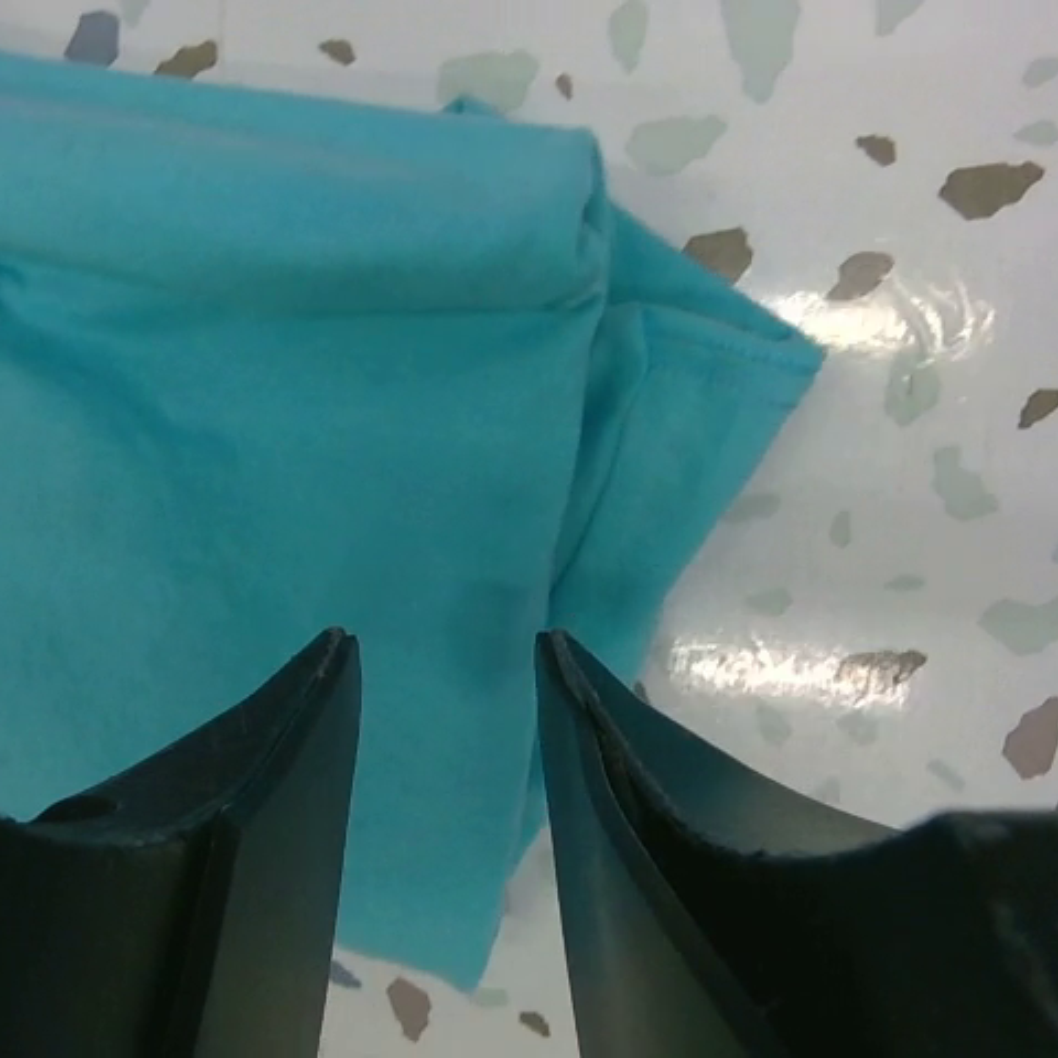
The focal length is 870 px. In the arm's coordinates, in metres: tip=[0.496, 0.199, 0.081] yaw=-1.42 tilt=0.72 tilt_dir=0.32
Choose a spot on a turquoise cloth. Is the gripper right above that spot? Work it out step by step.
Turquoise cloth: pixel (137, 380)
Spot straight below the gripper: (470, 599)
Offset right in the image: about -0.074 m
Offset up in the image: about 0.046 m
Image right, in the arm's axes = (cos(yaw), sin(yaw)) = (cos(-1.42), sin(-1.42)) = (0.150, -0.989)
Image up, in the arm's axes = (-sin(yaw), cos(yaw)) = (0.989, 0.150)
Move = offset right * image right + offset up * image up = -0.074 * (0.150, -0.989) + 0.046 * (0.989, 0.150) = (0.034, 0.080) m
Goal = tip + move = (0.496, 0.199) + (0.034, 0.080) = (0.530, 0.279) m
Length of the move = sqrt(0.034^2 + 0.080^2) = 0.087 m
Lined up (within 0.02 m)? 0.087 >= 0.02, so no
